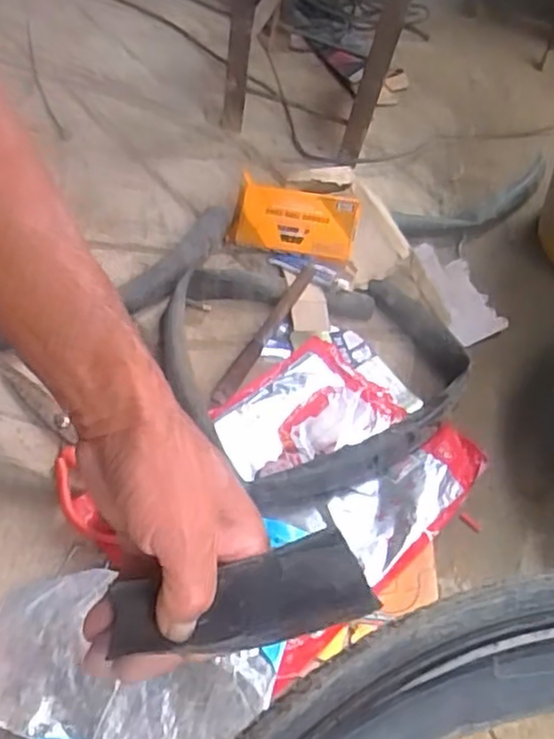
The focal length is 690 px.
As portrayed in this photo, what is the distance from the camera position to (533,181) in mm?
995

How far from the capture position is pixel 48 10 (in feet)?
3.502

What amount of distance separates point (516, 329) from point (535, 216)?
0.260m

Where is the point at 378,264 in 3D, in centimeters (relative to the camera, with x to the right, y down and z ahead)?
(12.2, -12.6, 81.5)

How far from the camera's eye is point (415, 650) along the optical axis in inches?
13.57

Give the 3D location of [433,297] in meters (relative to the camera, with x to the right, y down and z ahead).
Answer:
(0.195, -0.090, 0.849)

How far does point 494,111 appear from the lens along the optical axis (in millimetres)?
1263

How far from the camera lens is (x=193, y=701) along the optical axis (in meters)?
0.497

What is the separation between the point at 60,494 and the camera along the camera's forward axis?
602 mm

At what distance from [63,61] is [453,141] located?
1.999ft

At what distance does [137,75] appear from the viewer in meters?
1.019

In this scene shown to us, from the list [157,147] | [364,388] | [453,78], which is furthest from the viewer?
[453,78]

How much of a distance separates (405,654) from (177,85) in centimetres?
90.2

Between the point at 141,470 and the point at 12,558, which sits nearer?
the point at 141,470

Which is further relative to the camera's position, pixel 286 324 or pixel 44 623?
pixel 286 324

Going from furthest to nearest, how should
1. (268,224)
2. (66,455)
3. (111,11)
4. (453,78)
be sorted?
(453,78)
(111,11)
(268,224)
(66,455)

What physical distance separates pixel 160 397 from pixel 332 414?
377mm

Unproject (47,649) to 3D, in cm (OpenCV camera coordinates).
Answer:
(-17.2, 21.0, 52.5)

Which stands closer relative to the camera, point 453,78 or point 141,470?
point 141,470

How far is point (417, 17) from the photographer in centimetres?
133.5

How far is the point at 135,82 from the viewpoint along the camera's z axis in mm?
1009

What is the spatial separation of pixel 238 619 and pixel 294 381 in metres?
0.386

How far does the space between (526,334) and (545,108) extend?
660mm
